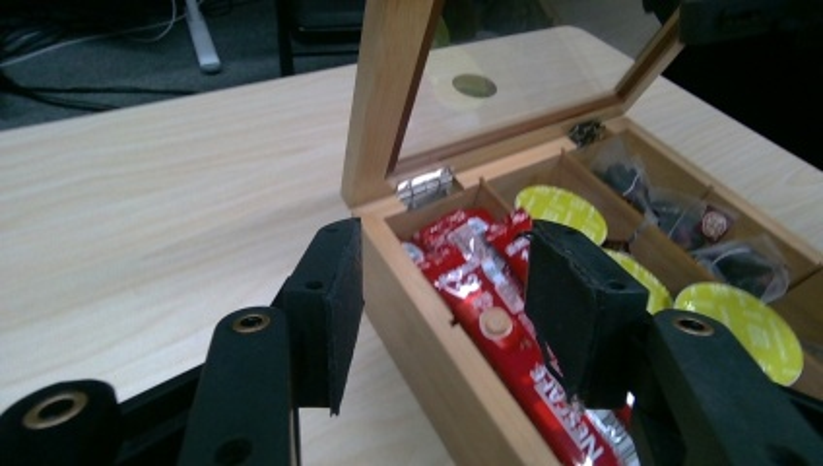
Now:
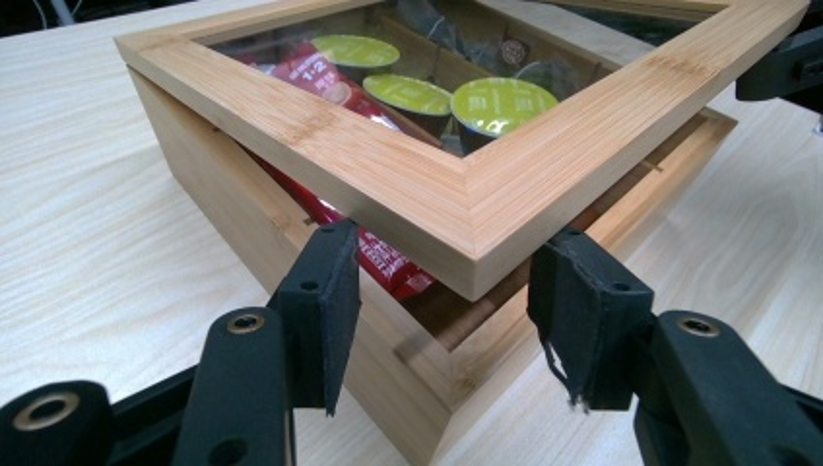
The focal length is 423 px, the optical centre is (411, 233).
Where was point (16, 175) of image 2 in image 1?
[215, 267]
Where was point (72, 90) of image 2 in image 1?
[255, 167]
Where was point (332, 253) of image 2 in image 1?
on the gripper
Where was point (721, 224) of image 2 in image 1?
out of view
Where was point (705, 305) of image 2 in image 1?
out of view
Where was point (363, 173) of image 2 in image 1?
out of view
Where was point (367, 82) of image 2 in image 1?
hidden
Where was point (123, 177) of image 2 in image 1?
hidden
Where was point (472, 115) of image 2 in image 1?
hidden
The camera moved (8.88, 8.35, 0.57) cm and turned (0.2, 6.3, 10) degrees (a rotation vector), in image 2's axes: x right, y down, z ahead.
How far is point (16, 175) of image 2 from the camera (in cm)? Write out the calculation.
Match in image 1: (215, 267)
Lens distortion: small
Corrected for the turn = (215, 267) rotated by (-0.2, -6.3, -10) degrees = (165, 310)
Parallax in x = 165 - 16 = 149 px
Pixels from centre = 165 - 411 = -246 px
Depth = (focal length * move right - pixels from centre * move ahead) / parallax = (423 * 8.88 - (-246) * 0.57) / 149 = (3756.24 - (-140.22)) / 149 = 3896.46 / 149 = 26.2 cm
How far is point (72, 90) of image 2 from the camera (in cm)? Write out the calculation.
Match in image 1: (255, 167)
Lens distortion: small
Corrected for the turn = (255, 167) rotated by (-0.2, -6.3, -10) degrees = (190, 199)
Parallax in x = 190 - 72 = 118 px
Pixels from centre = 190 - 411 = -221 px
Depth = (focal length * move right - pixels from centre * move ahead) / parallax = (423 * 8.88 - (-221) * 0.57) / 118 = (3756.24 - (-125.97)) / 118 = 3882.21 / 118 = 32.9 cm
